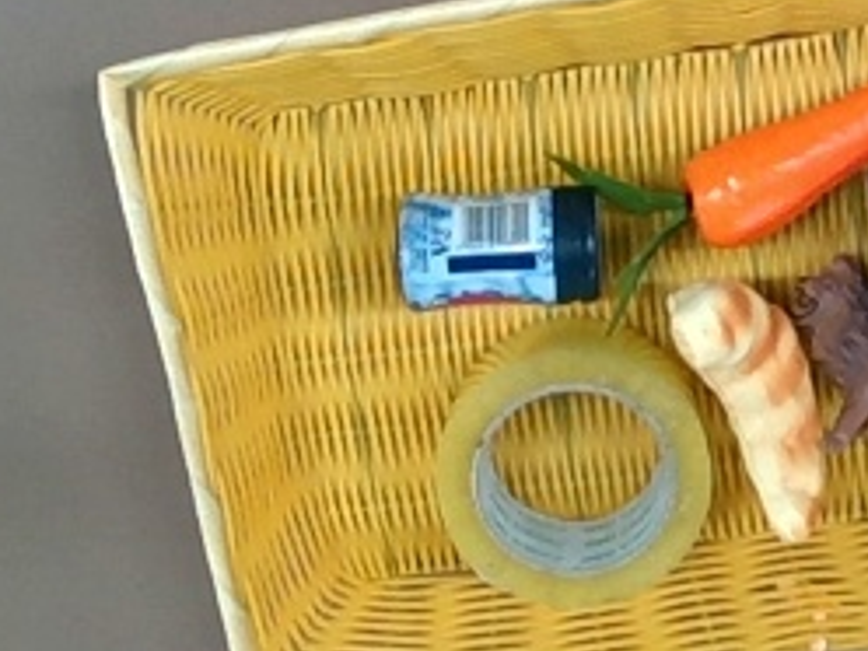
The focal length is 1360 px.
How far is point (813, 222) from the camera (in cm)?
57.1
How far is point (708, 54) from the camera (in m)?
0.558
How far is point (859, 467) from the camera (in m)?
0.591
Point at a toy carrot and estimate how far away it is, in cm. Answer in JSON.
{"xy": [768, 173], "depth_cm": 54.1}
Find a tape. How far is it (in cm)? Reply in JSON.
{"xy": [547, 558], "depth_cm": 55.9}
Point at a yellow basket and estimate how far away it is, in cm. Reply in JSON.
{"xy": [267, 155], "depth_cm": 56.3}
